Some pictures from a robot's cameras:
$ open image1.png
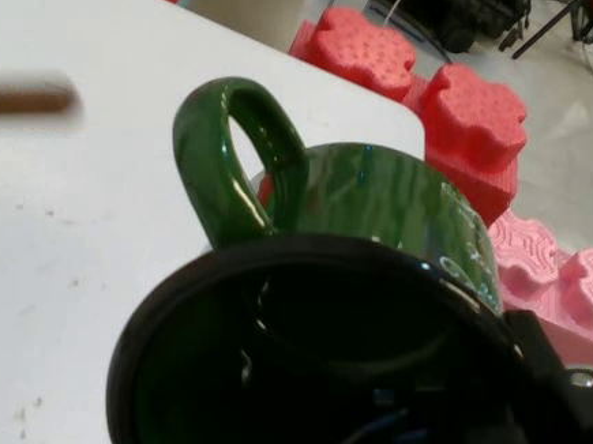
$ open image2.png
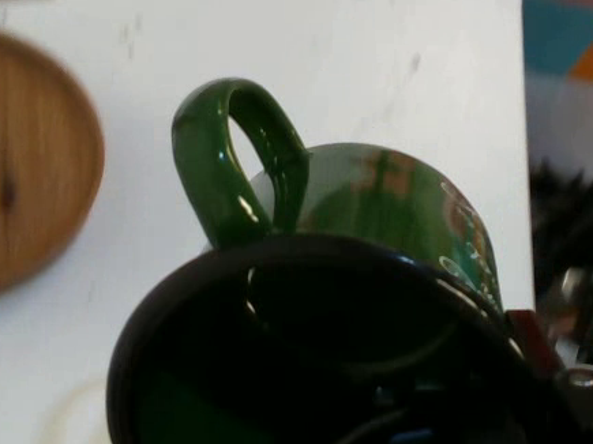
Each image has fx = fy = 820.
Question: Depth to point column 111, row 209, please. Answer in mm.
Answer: The distance from the camera to point column 111, row 209 comes out to 431 mm.

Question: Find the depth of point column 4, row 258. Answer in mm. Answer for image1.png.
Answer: The camera sees point column 4, row 258 at a depth of 527 mm.

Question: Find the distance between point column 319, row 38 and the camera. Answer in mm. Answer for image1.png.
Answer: The distance between the lens and point column 319, row 38 is 919 mm.

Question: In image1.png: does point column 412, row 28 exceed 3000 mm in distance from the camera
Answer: no

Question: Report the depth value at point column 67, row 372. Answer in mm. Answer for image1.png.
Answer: Along the camera's viewing axis, point column 67, row 372 is 490 mm out.

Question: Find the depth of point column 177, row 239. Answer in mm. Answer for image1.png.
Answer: Point column 177, row 239 sits 589 mm from the camera.

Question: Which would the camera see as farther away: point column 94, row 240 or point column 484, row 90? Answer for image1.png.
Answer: Seen from the camera, of point column 94, row 240 and point column 484, row 90 the further one is point column 484, row 90.

